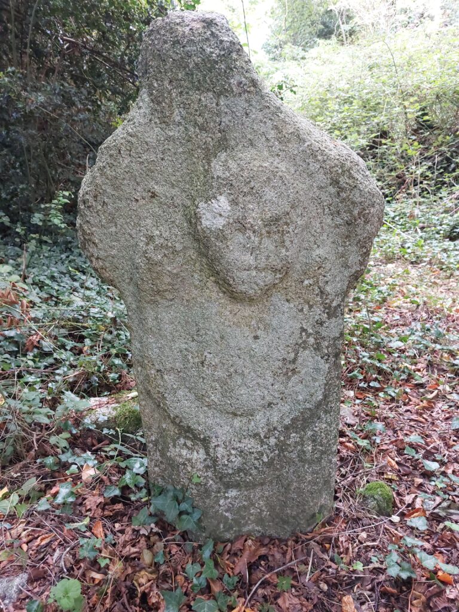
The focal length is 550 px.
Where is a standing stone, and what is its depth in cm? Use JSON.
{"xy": [229, 277], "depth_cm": 113.0}
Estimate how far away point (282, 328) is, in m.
1.20
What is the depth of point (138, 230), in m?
1.15
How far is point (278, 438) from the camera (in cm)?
124.8
